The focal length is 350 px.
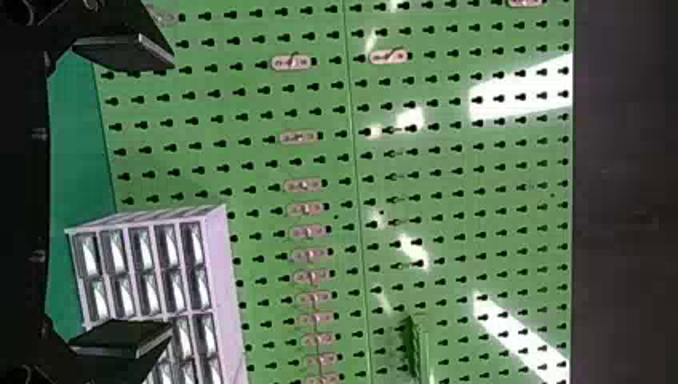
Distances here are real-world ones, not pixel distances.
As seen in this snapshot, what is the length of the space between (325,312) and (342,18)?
0.624 meters

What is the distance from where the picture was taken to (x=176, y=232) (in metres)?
0.567

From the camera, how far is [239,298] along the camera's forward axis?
74.9cm

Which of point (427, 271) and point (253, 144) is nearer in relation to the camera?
point (253, 144)

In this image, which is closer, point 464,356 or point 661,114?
point 464,356

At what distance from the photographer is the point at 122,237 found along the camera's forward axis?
0.561 metres

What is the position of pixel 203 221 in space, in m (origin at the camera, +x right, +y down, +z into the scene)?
(-0.224, 0.045, 0.574)

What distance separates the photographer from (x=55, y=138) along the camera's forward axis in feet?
1.811

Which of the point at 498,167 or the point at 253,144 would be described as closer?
the point at 253,144

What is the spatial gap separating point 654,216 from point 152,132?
252.8 centimetres

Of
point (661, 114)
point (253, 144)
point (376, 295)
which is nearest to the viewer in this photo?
point (253, 144)

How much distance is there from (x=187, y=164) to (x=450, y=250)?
0.595 m

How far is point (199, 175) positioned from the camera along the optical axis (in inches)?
27.86

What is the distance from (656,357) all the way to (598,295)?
2.059 feet

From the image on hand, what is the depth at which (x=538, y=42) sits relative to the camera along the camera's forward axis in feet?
2.406

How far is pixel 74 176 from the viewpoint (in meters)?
0.588

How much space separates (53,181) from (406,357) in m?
0.772

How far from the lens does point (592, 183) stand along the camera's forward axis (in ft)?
6.200

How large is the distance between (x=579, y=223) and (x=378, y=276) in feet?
5.586

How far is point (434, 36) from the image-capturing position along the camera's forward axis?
71.3 cm

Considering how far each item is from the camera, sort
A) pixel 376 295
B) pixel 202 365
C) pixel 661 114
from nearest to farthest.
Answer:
pixel 202 365 < pixel 376 295 < pixel 661 114

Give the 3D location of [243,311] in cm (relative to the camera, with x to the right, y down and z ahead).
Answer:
(-20.6, 25.5, 75.3)

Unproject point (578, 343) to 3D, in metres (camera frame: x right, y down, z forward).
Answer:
(1.420, 0.880, 2.024)
